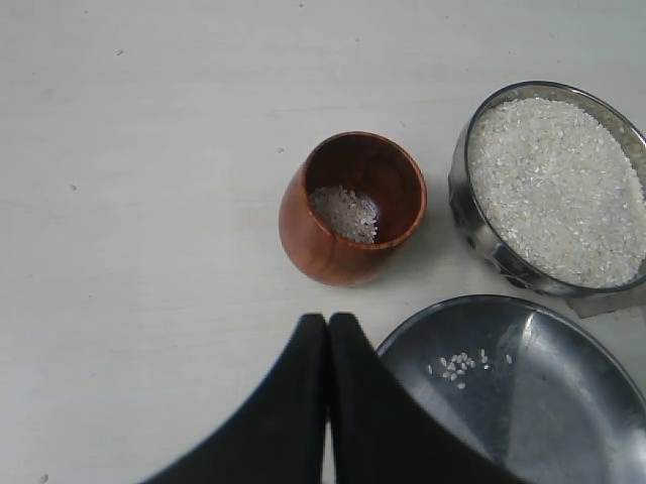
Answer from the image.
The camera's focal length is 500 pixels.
Input: If the gripper moves 20 centimeters in the direction it points, is it still short of the small shiny steel bowl at 471,222, or not? (yes/no)
Output: no
Input: If the gripper moves 8 centimeters in the direction it points, is it still short of the white uncooked rice at 557,186, or not? (yes/no)
Output: yes
Input: Quick one: lateral offset from the jaws to the white uncooked rice at 557,186?
Output: right 14.1 centimeters
Input: The small shiny steel bowl at 471,222 is to the right of the end effector, true? (yes/no)
Output: yes
